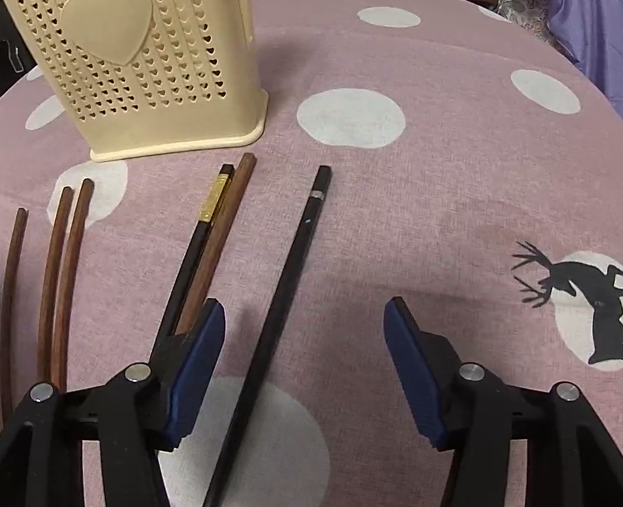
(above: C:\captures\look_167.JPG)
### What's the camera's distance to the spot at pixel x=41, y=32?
118 millimetres.

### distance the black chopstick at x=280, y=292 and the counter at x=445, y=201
97 millimetres.

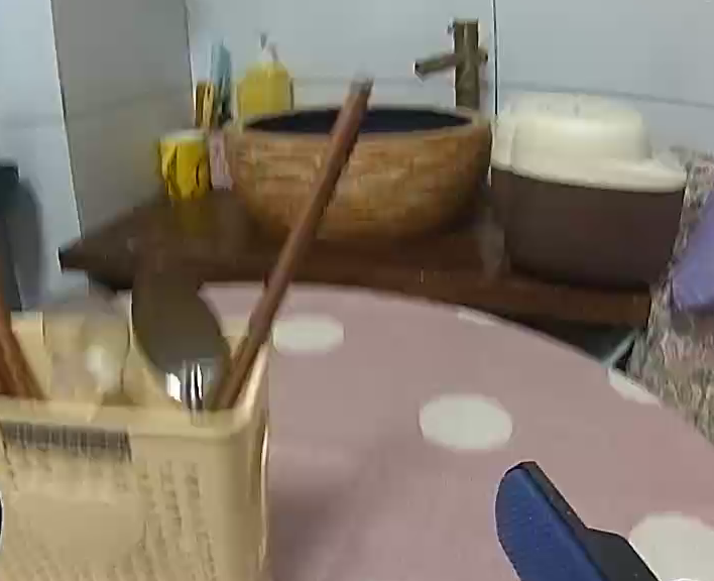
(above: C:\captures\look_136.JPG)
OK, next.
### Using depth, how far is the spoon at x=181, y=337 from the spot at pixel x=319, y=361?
294 millimetres.

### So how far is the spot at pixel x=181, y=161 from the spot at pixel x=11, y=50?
355 millimetres.

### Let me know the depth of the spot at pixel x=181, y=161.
1031 millimetres.

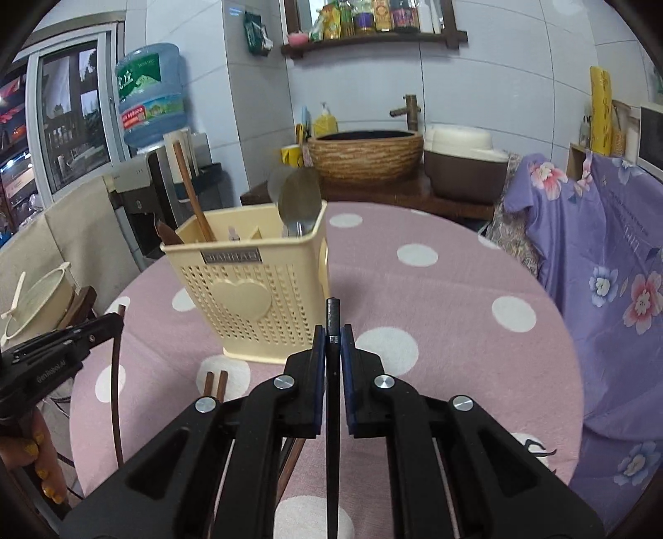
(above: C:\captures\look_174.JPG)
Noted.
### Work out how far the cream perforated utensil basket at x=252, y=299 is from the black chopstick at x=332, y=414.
126 millimetres.

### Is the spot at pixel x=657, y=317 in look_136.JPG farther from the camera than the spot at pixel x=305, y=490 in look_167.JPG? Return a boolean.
True

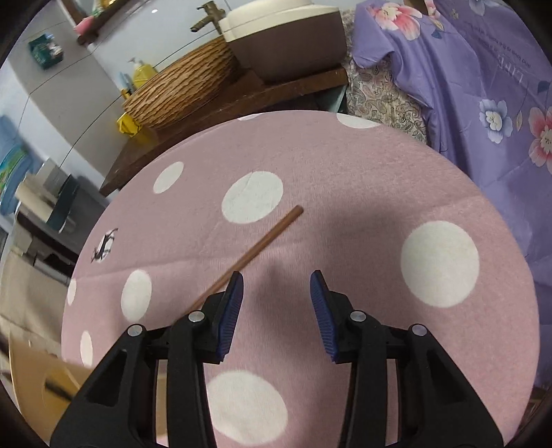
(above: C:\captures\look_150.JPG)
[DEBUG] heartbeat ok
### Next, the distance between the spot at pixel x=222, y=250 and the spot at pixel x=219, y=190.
82 millimetres.

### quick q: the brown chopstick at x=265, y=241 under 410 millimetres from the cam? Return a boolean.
True

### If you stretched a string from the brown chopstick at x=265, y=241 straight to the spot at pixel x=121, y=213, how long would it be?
333 millimetres.

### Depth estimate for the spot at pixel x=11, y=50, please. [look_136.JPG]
781 millimetres.

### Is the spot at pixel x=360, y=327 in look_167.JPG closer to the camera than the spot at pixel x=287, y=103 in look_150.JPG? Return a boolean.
True

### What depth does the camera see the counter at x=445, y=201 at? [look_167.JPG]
172 millimetres.

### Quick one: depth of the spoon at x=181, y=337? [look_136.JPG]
241 millimetres.

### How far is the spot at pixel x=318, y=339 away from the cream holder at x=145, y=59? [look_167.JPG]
164 millimetres.

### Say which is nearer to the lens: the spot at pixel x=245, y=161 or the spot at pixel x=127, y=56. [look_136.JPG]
The spot at pixel x=245, y=161.

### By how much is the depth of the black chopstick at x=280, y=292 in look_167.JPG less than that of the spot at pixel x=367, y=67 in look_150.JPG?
143 millimetres.

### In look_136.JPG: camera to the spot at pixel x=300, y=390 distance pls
488 millimetres.

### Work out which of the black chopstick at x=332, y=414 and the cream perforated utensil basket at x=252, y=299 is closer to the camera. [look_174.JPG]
The black chopstick.

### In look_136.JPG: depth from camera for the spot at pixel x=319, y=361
530 millimetres.

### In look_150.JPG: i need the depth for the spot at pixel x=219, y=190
244 millimetres.

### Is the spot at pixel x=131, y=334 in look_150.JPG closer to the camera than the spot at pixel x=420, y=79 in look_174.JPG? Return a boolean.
True

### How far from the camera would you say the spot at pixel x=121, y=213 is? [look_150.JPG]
334 millimetres.

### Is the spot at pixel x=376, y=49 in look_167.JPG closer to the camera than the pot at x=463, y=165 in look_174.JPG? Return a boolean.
True

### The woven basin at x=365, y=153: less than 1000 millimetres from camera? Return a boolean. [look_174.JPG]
True

